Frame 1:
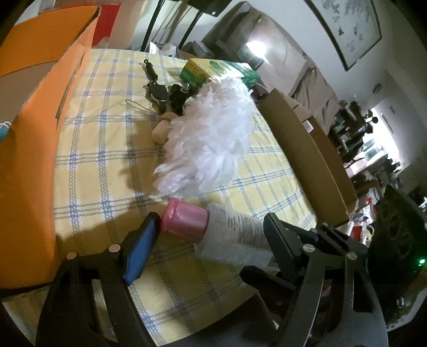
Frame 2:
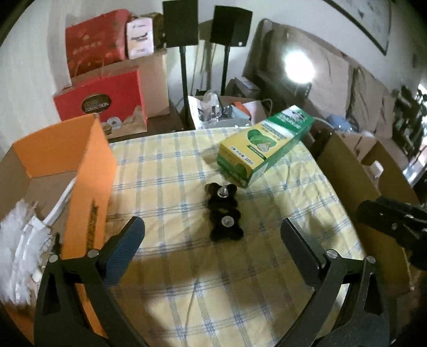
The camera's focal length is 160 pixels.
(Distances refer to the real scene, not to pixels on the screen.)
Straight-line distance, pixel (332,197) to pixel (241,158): 0.171 m.
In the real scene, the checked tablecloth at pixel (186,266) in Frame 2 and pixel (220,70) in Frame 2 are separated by 1.029 m, point to point.
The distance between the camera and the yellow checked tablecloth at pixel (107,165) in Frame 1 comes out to 0.123 m.
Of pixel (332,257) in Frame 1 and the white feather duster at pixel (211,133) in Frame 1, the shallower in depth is pixel (332,257) in Frame 1.
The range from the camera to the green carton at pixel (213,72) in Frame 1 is 0.226 m.
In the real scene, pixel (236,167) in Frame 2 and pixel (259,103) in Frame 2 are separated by 0.614 m, point to point.
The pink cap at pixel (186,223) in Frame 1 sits 0.103 m from the camera.
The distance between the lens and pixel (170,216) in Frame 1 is 0.100 m.
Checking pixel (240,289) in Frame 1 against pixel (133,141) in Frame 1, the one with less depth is pixel (240,289) in Frame 1.
